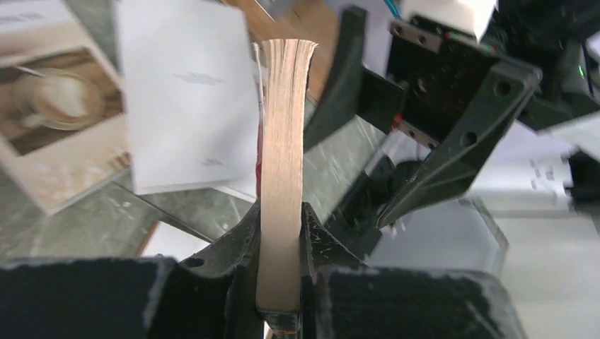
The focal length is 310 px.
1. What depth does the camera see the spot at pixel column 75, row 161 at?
About 13.3 in.
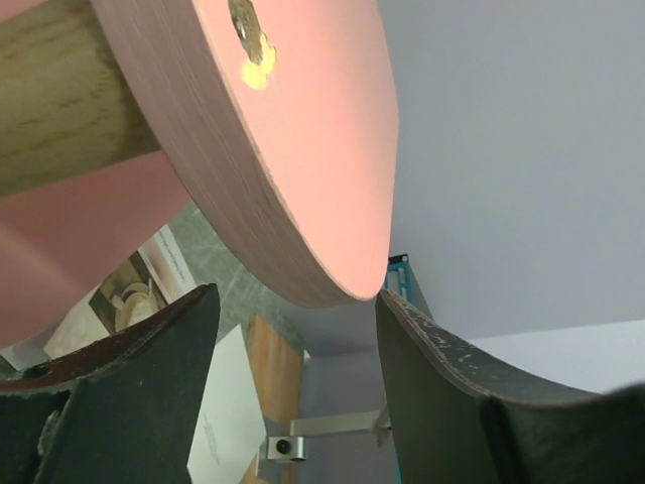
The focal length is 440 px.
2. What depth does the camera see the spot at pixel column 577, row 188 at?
About 26.9 in.
